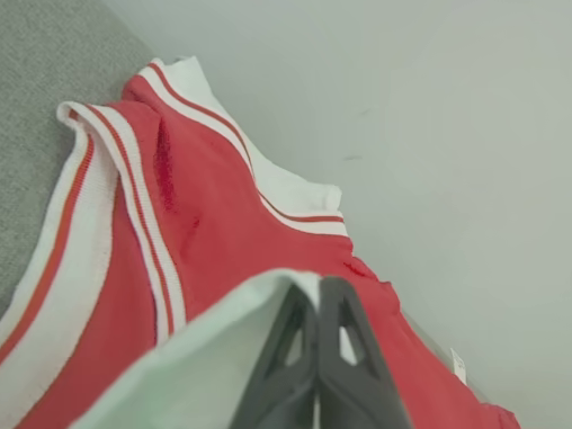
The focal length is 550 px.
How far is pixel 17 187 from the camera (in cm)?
18.3

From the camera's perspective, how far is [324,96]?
0.480 m

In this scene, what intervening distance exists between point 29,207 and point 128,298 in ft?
0.145

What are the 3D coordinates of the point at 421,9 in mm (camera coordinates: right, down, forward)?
(106, -158, 437)

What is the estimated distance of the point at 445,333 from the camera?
0.638 meters

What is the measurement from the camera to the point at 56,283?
17.4cm

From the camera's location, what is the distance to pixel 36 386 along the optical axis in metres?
0.150

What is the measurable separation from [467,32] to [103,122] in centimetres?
32.9

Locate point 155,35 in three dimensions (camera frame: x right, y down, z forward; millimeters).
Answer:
(-102, -141, 457)

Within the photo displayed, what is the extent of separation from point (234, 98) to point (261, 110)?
25 millimetres

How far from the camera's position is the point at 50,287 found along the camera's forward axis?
0.171 m

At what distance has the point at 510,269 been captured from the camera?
579mm

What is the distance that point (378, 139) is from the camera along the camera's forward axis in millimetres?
500

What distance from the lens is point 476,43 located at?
1.476 feet

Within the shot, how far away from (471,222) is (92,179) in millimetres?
423

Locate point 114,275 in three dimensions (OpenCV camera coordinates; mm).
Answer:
(-61, 22, 196)

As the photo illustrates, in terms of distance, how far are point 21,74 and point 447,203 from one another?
0.414 m
